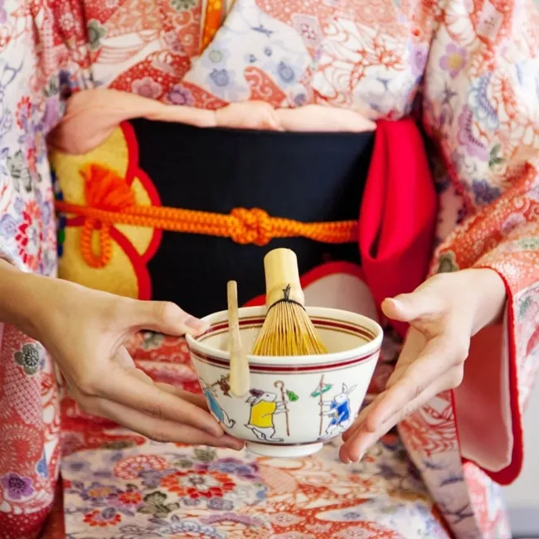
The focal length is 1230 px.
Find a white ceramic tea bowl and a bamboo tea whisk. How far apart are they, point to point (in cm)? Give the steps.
White ceramic tea bowl: at (288, 381), depth ≈ 77.2 cm
Bamboo tea whisk: at (286, 311), depth ≈ 81.8 cm
Offset in the image plane ≈ 4.3 cm
Depth offset = 81.8 − 77.2 = 4.6 cm
Distance = √(offset in the image plane² + depth offset²) = √(4.3² + 4.6²) = 6.3 cm
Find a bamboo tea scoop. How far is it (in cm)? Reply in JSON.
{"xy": [236, 346], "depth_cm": 77.0}
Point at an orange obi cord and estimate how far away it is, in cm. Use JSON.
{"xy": [186, 221], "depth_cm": 104.0}
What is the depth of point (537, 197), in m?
1.008
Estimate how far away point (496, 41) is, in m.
1.031
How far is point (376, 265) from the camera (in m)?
1.033
